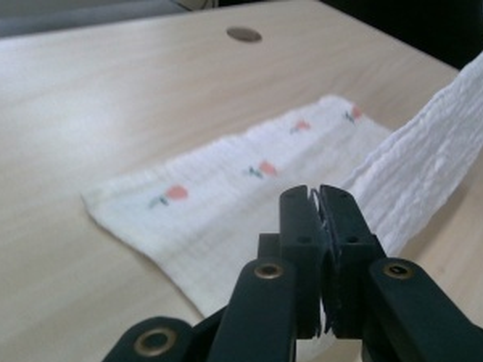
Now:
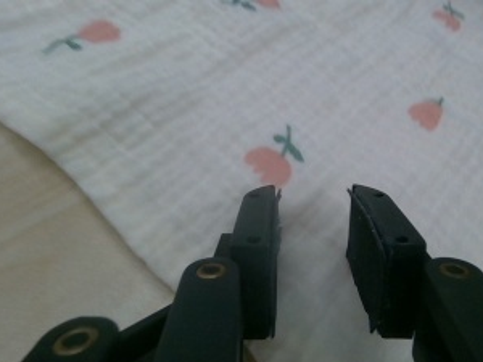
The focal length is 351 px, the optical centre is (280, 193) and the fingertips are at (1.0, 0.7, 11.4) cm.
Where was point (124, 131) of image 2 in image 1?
[196, 251]
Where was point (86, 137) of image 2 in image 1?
[175, 255]
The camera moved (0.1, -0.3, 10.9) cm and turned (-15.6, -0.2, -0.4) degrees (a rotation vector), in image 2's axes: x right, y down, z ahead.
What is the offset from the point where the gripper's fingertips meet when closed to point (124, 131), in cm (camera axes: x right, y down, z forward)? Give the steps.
Same point in image 1: (196, 251)
Lens distortion: small
Corrected for the turn = (196, 251) rotated by (15.6, 0.2, 0.4) degrees = (198, 154)
Disparity in x = 198 - 124 = 74 px
Pixels from centre = 198 - 280 = -82 px
Depth = (focal length * move right - pixels from centre * move ahead) / disparity = (351 * 0.1 - (-82) * 10.9) / 74 = (35.1 - (-893.8)) / 74 = 928.9 / 74 = 12.6 cm
Right of the camera = (x - centre x) * depth / focal length = (124 - 280) * 12.6 / 351 = -5.6 cm
Down from the camera = (y - centre y) * depth / focal length = (131 - 193) * 12.6 / 351 = -2.2 cm
Offset = (right, down, depth) - fingertips = (-5.6, -2.2, 12.6) - (1.0, 0.7, 11.4) = (-6.6, -2.9, 1.2) cm
Between the fingers? no
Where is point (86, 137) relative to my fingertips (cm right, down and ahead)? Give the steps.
Same point in image 1: (175, 255)
Lens distortion: small
Corrected for the turn = (175, 255) rotated by (15.6, 0.2, 0.4) degrees = (177, 158)
Disparity in x = 177 - 86 = 91 px
Pixels from centre = 177 - 280 = -103 px
Depth = (focal length * move right - pixels from centre * move ahead) / disparity = (351 * 0.1 - (-103) * 10.9) / 91 = (35.1 - (-1122.7)) / 91 = 1157.8 / 91 = 12.7 cm
Right of the camera = (x - centre x) * depth / focal length = (86 - 280) * 12.7 / 351 = -7.0 cm
Down from the camera = (y - centre y) * depth / focal length = (137 - 193) * 12.7 / 351 = -2.0 cm
Offset = (right, down, depth) - fingertips = (-7.0, -2.0, 12.7) - (1.0, 0.7, 11.4) = (-8.0, -2.7, 1.3) cm
Between the fingers? no
